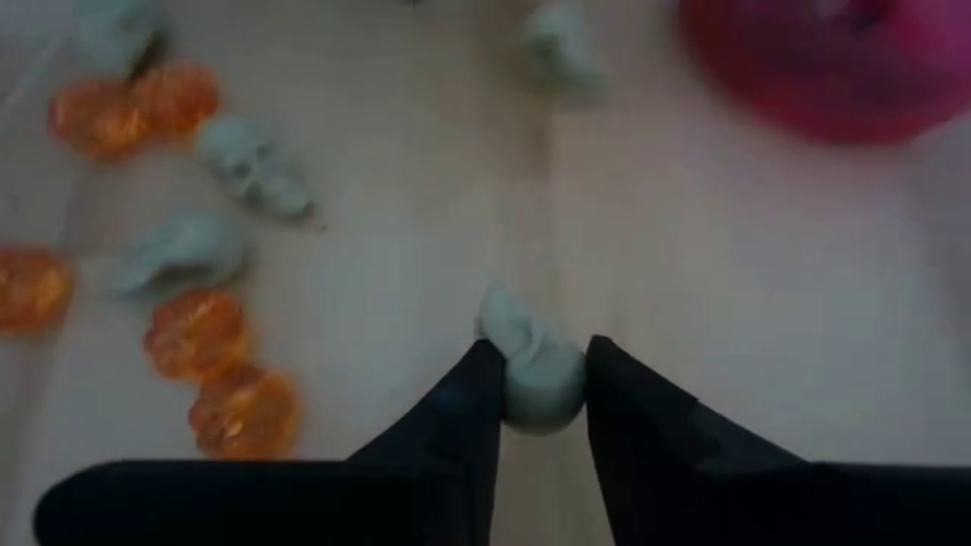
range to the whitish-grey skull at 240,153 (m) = 0.129
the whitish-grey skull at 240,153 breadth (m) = 0.019
